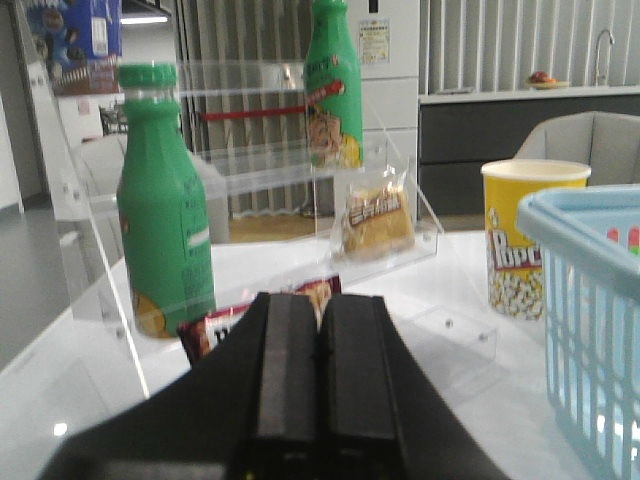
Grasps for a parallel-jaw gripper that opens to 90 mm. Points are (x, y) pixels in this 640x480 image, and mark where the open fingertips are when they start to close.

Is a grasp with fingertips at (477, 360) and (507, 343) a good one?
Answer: Yes

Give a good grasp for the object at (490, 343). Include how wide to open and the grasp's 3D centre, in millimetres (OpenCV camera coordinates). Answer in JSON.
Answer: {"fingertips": [[475, 359], [501, 340]], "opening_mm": 55, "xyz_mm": [180, 141, 528]}

